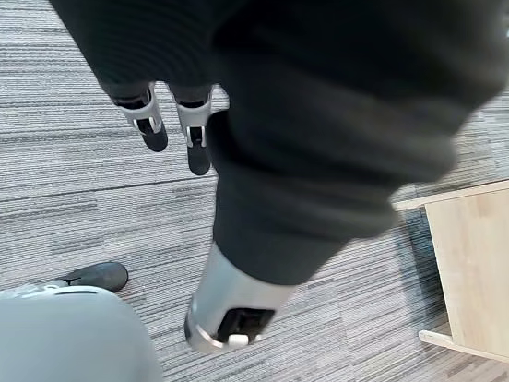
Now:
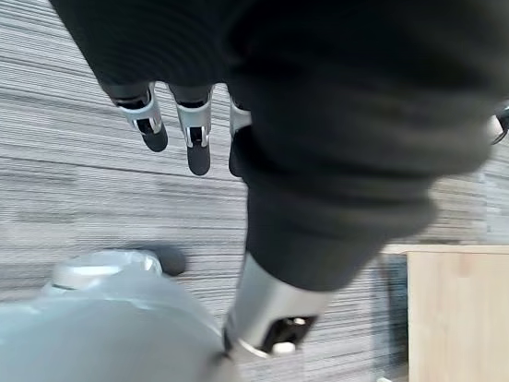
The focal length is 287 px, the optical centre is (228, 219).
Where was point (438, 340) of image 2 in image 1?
[471, 282]
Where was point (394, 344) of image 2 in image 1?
[427, 296]
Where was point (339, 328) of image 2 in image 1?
[372, 291]
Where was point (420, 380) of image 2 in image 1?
[462, 324]
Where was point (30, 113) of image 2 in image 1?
[40, 151]
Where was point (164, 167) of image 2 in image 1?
[173, 174]
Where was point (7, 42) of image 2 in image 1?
[1, 89]
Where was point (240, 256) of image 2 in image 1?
hidden
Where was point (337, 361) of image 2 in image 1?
[376, 323]
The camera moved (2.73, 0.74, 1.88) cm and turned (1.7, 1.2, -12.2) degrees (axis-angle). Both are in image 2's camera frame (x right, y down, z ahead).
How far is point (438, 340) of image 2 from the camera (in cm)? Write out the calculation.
Same point in image 1: (471, 282)
Lens distortion: small
With the camera's turn undone = (471, 282) rotated by (-1.7, -1.2, 12.2) degrees = (444, 339)
Parallax in x = 444 − 438 = 6 px, too small to triangulate
Estimated depth ≈ 65.2 cm
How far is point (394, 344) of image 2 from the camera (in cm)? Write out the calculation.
Same point in image 1: (427, 296)
Lens distortion: small
With the camera's turn undone = (427, 296) rotated by (-1.7, -1.2, 12.2) degrees = (399, 344)
Parallax in x = 399 − 394 = 5 px, too small to triangulate
Estimated depth ≈ 82.8 cm
